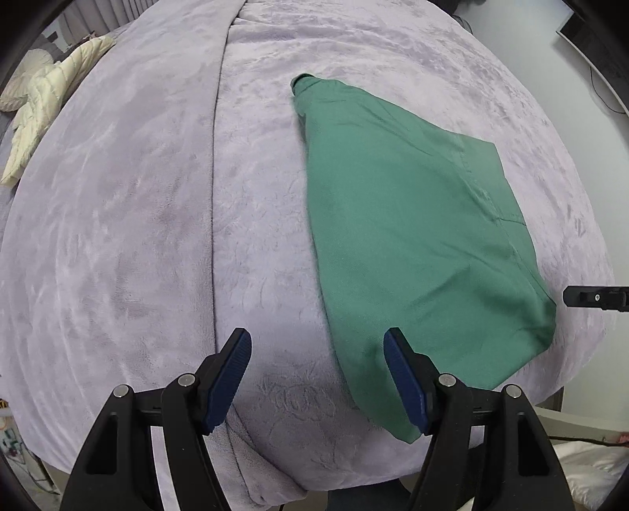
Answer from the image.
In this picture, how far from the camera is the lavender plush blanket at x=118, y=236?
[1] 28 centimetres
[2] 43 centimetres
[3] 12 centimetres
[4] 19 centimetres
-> [4] 19 centimetres
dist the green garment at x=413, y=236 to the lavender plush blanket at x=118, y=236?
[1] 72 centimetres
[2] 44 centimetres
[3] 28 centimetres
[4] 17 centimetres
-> [3] 28 centimetres
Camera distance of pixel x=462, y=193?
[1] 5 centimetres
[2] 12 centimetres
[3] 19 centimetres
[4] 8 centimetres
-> [3] 19 centimetres
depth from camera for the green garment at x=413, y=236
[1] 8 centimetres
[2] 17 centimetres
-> [2] 17 centimetres
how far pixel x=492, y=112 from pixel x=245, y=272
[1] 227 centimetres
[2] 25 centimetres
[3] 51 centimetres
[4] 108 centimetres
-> [3] 51 centimetres
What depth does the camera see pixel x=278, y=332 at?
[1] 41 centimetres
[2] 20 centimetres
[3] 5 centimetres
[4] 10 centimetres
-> [2] 20 centimetres
